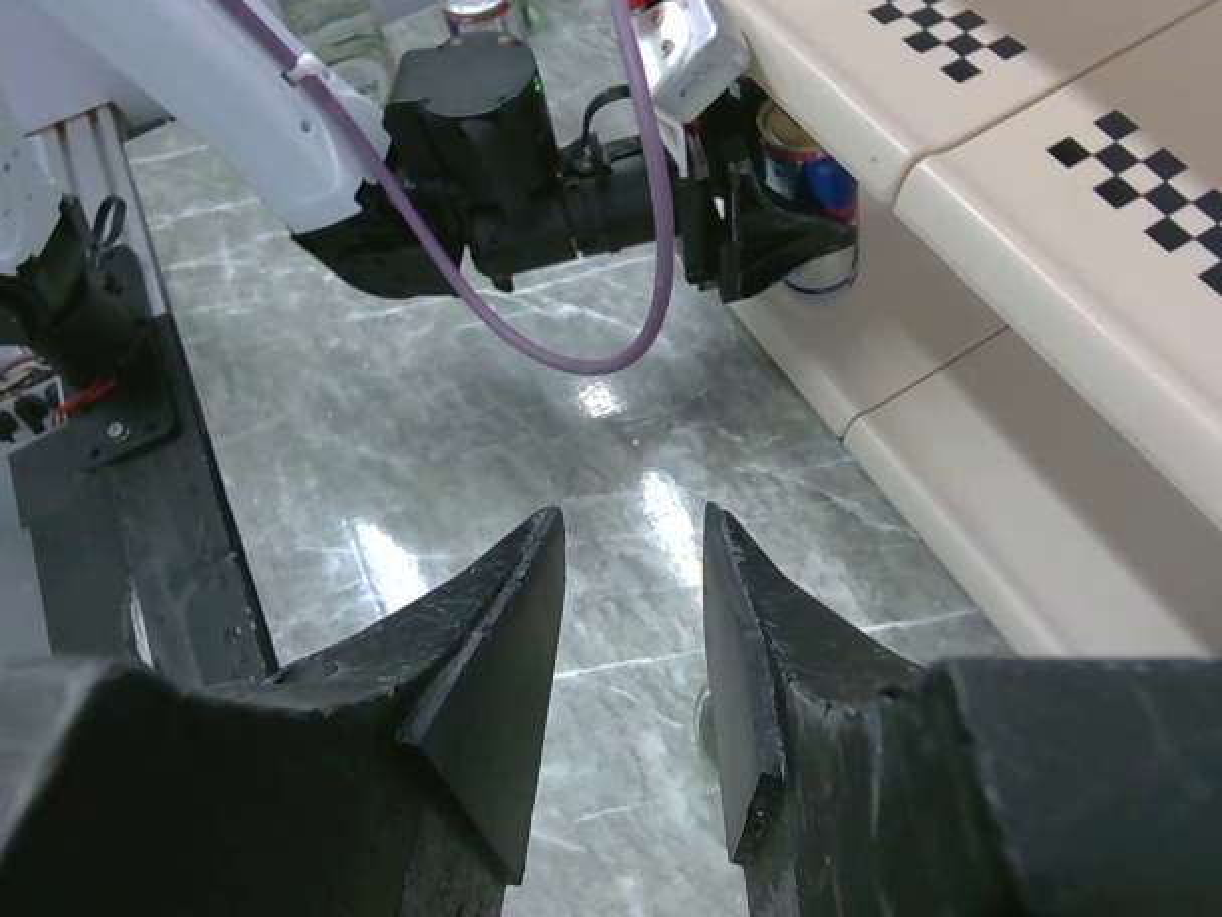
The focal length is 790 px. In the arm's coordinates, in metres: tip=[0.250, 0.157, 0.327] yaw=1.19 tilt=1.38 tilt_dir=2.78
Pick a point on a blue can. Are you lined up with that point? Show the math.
Blue can: pixel (806, 177)
Going straight down, the gripper lands at: (704, 745)
Gap right in the image ≈ 0.065 m
Gap up in the image ≈ 0.253 m
Image right, in the arm's axes = (cos(yaw), sin(yaw)) = (cos(1.19), sin(1.19)) = (0.372, 0.928)
Image up, in the arm's axes = (-sin(yaw), cos(yaw)) = (-0.928, 0.372)
Move = gap right × image right + gap up × image up = 0.065 × (0.372, 0.928) + 0.253 × (-0.928, 0.372) = (-0.211, 0.154) m
New position = tip + move = (0.250, 0.157) + (-0.211, 0.154) = (0.039, 0.311) m
Distance to move = √((-0.211)² + 0.154²) = 0.261 m
Lined up (within 0.02 m)? 0.261 ≥ 0.02, so no
